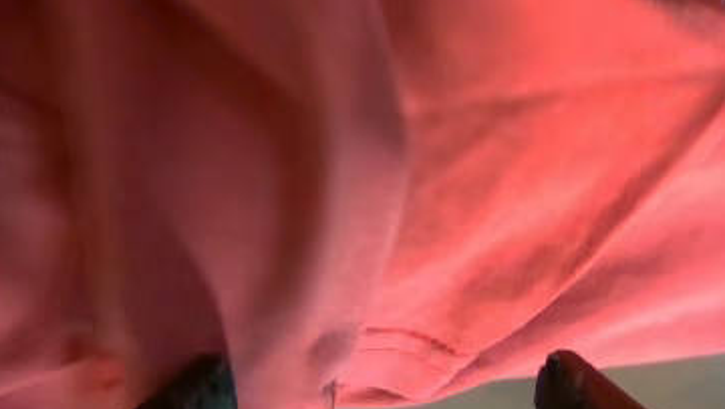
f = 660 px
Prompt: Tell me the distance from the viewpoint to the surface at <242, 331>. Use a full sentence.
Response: The surface at <242, 331> appears at a camera distance of 123 millimeters.

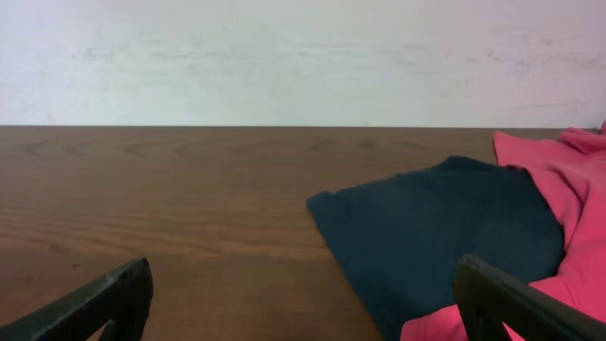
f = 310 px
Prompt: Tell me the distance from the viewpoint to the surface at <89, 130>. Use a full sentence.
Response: The surface at <89, 130> appears at a camera distance of 613 millimeters.

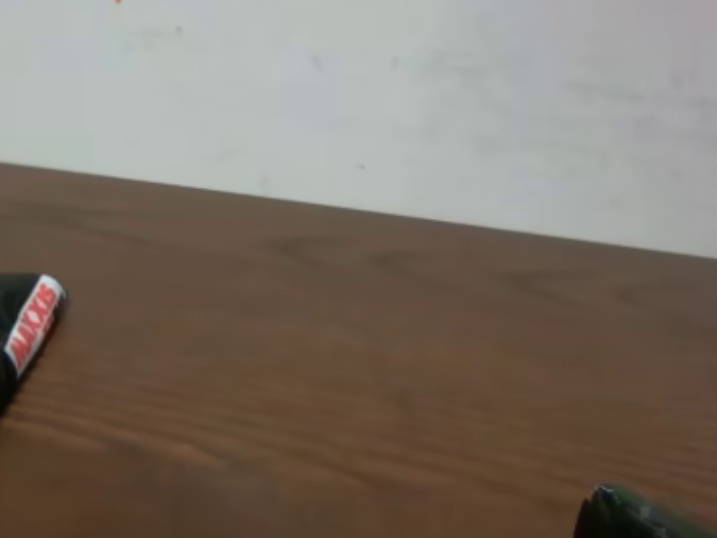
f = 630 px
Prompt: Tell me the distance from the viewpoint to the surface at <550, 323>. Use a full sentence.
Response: The surface at <550, 323> appears at a camera distance of 497 millimeters.

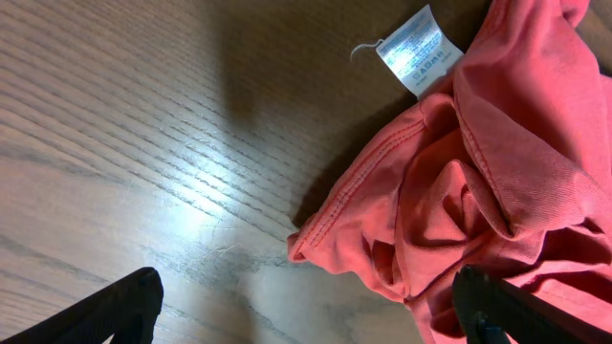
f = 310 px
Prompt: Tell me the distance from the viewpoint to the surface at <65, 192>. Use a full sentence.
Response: The surface at <65, 192> appears at a camera distance of 169 millimeters.

